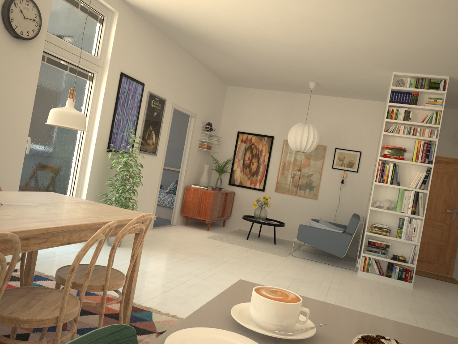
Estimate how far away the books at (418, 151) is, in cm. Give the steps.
Opposite edges: (420, 140), (416, 162)
Real size: about 29.9 cm
Size in the image = sqrt((420 - 416)^2 + (162 - 140)^2) = 22 px
Focal length: about 400 px
Depth = focal length * real size / size in the image = 400 * 29.9 / 22 = 543.6 cm
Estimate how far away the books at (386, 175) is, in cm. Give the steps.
Opposite edges: (388, 164), (385, 183)
Real size: about 28.3 cm
Size in the image = sqrt((388 - 385)^2 + (183 - 164)^2) = 19 px
Depth = focal length * real size / size in the image = 400 * 28.3 / 19 = 595.8 cm
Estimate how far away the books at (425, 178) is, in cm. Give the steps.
Opposite edges: (430, 167), (421, 189)
Real size: about 32.3 cm
Size in the image = sqrt((430 - 421)^2 + (189 - 167)^2) = 24 px
Depth = focal length * real size / size in the image = 400 * 32.3 / 24 = 538.3 cm
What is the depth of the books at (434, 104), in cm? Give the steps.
Opposite edges: (425, 103), (442, 105)
Real size: about 24.1 cm
Size in the image = sqrt((442 - 425)^2 + (105 - 103)^2) = 17 px
Depth = focal length * real size / size in the image = 400 * 24.1 / 17 = 567.1 cm
